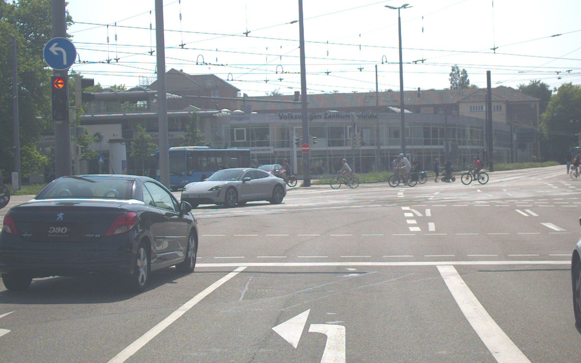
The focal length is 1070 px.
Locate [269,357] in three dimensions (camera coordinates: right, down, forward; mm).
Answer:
(-167, 1378, 8457)

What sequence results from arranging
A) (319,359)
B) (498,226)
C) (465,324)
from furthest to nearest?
(498,226), (465,324), (319,359)

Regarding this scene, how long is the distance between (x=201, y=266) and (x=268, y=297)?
2.87 m

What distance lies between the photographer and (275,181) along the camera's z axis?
40.1 meters

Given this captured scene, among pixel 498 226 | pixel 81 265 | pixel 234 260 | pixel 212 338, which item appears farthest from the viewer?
pixel 498 226

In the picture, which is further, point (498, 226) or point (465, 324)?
point (498, 226)

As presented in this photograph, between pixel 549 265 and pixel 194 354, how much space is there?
351 inches

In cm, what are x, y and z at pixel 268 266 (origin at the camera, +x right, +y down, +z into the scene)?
(-33, 127, 1605)

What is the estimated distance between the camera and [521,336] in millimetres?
9497

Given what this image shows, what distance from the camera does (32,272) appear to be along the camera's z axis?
41.2 feet

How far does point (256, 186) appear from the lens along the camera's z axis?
129ft

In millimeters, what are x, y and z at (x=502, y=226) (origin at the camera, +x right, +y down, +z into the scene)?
(5211, 1105, 26288)

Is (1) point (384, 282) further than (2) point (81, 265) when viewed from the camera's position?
Yes

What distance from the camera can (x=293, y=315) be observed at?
35.7ft

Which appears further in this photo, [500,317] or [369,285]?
[369,285]

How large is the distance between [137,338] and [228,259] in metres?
8.19

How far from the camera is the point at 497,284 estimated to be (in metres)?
13.8

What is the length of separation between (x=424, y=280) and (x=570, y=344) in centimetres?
500

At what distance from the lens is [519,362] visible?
26.7 feet

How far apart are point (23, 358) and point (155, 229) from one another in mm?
4029

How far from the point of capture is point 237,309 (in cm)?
1119

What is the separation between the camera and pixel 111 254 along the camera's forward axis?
479 inches

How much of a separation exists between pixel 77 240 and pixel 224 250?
7350 millimetres
